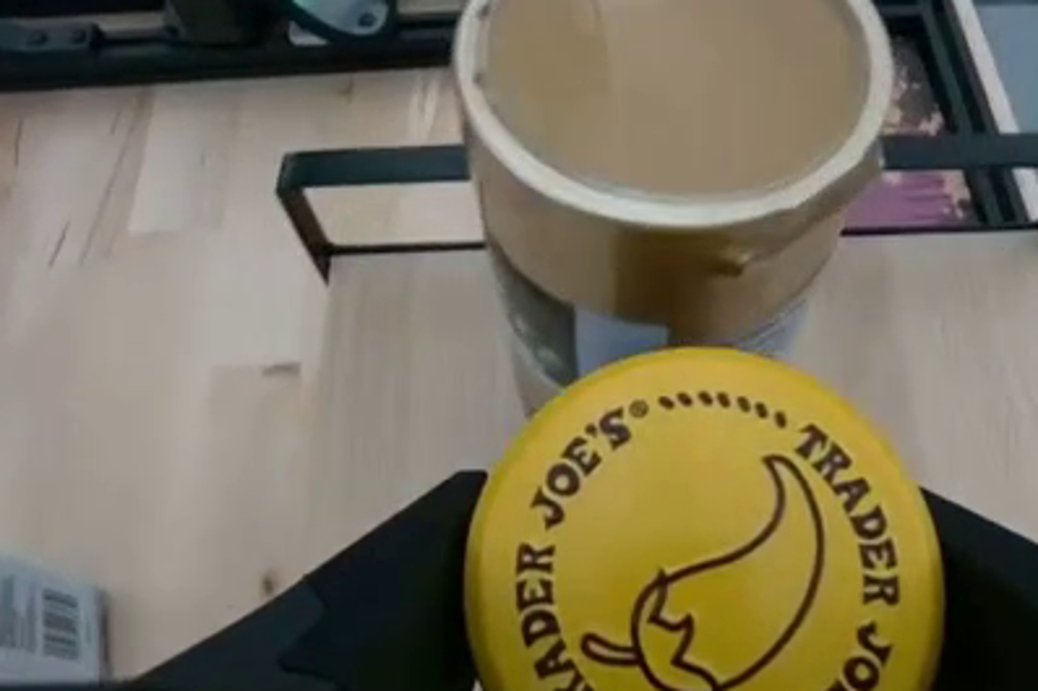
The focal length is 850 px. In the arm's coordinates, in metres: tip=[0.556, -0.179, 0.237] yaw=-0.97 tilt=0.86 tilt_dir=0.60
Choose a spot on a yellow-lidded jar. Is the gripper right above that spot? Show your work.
Yellow-lidded jar: pixel (702, 588)
Going straight down, the gripper lands at: (692, 516)
Error right in the image ~ -0.001 m
Error up in the image ~ -0.016 m
Image right, in the arm's axes = (cos(yaw), sin(yaw)) = (cos(-0.97), sin(-0.97)) = (0.565, -0.825)
Image up, in the arm's axes = (-sin(yaw), cos(yaw)) = (0.825, 0.565)
Move = error right * image right + error up * image up = -0.001 * (0.565, -0.825) + (-0.016) * (0.825, 0.565) = (-0.014, -0.008) m
Target = tip + move = (0.556, -0.179) + (-0.014, -0.008) = (0.542, -0.187) m
Distance to move = sqrt((-0.014)**2 + (-0.008)**2) = 0.016 m
Lined up (within 0.02 m)? 0.016 < 0.02, so yes
